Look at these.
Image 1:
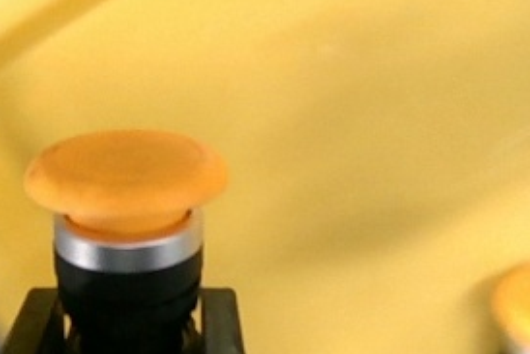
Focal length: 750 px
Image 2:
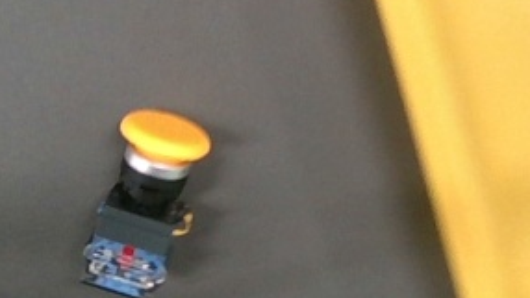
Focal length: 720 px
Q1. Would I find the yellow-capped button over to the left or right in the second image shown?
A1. left

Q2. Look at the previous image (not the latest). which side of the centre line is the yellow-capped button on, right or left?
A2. left

